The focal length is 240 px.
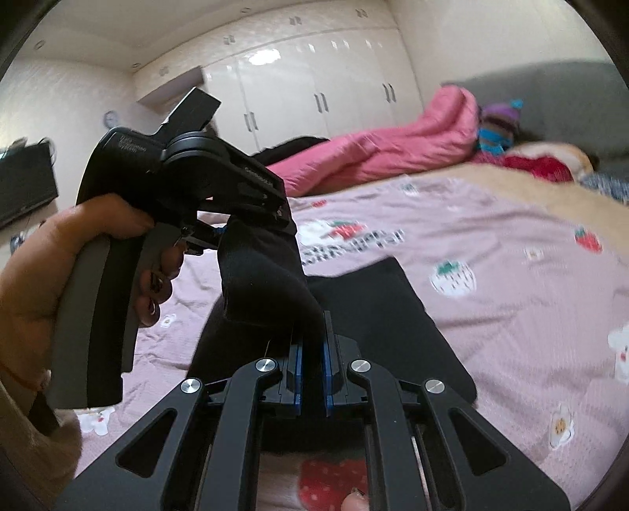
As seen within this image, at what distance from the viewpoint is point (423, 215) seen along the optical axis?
437 millimetres

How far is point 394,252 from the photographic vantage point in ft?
1.128

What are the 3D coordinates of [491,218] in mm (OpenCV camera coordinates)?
(306, -68, 327)

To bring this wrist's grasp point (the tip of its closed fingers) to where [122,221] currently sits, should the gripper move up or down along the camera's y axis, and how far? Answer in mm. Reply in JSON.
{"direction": "up", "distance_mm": 54}

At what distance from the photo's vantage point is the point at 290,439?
5.14 inches

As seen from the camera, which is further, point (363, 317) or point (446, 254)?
point (446, 254)

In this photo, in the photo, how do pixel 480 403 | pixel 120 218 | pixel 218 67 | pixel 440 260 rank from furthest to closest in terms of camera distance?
pixel 218 67
pixel 440 260
pixel 480 403
pixel 120 218

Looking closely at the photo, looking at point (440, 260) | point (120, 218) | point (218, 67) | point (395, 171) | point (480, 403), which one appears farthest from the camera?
point (218, 67)

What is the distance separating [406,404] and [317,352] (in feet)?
0.172

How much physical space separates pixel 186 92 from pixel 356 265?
346.7 centimetres

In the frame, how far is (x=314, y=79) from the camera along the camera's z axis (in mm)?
2085

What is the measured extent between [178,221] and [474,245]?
34.9cm

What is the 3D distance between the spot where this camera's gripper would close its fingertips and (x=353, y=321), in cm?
10.1

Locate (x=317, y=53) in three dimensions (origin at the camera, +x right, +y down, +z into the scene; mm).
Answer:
(53, -2241, 1932)

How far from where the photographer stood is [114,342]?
8.2 centimetres

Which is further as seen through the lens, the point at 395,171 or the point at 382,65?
the point at 382,65

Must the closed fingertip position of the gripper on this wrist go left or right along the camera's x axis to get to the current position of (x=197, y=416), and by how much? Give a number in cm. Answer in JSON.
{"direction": "left", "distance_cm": 3.4}

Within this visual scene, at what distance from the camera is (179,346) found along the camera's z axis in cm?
27.8

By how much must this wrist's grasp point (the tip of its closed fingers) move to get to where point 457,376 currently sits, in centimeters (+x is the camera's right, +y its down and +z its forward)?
(10.0, 4.6, 0.2)

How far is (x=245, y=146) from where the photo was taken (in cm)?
240.9

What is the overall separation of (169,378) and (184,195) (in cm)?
23.4

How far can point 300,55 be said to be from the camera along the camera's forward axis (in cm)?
193.8

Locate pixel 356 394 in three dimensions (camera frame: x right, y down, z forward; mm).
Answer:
(14, 43, 68)

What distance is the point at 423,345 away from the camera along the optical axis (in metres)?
0.169

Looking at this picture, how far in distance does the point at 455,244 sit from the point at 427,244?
43 millimetres

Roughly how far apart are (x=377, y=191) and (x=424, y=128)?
694 millimetres

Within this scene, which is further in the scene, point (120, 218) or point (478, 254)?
point (478, 254)
